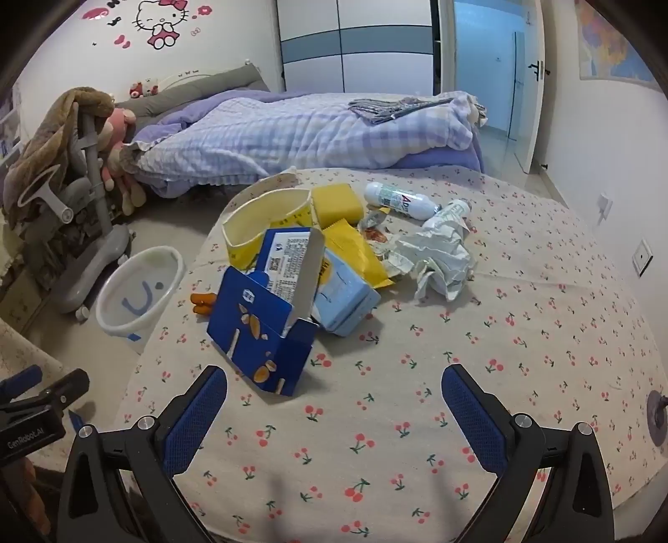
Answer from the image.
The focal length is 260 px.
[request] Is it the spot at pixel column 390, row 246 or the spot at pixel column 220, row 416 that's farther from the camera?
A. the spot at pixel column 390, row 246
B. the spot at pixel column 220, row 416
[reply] A
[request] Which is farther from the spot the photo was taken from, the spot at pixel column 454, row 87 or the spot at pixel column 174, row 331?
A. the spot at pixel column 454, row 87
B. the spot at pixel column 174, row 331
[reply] A
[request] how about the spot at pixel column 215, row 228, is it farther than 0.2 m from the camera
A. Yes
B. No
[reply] A
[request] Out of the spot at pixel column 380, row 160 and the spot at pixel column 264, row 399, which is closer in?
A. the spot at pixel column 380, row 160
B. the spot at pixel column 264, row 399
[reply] B
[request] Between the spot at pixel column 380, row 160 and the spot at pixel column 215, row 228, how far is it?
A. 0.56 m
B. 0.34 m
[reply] B
